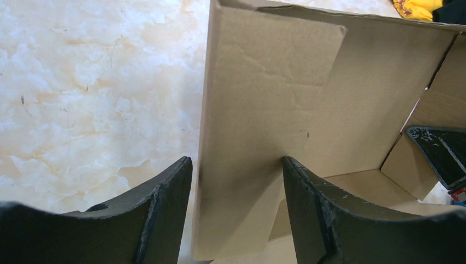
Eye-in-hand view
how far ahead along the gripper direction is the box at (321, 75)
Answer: 2.4 centimeters.
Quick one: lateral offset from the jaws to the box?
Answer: Right by 4.5 centimeters.
